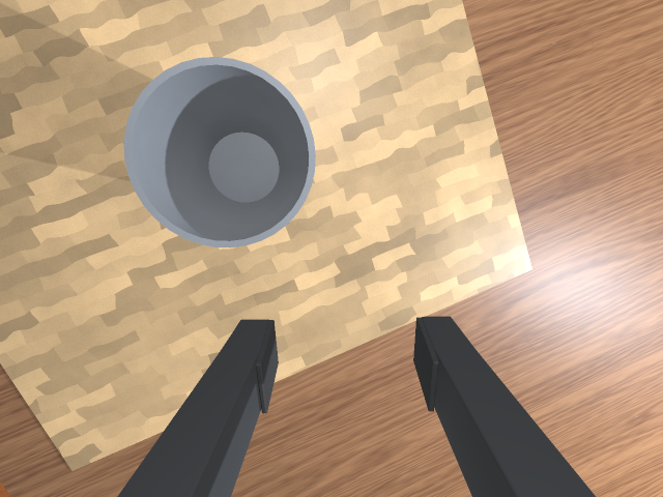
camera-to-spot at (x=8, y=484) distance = 10.8 inches.
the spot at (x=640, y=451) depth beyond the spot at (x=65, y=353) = 4.2 inches.
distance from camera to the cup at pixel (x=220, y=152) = 9.9 inches.
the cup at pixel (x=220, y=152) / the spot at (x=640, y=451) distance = 19.7 inches.
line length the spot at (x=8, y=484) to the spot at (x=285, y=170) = 12.7 inches.
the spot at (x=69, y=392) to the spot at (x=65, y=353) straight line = 1.2 inches.
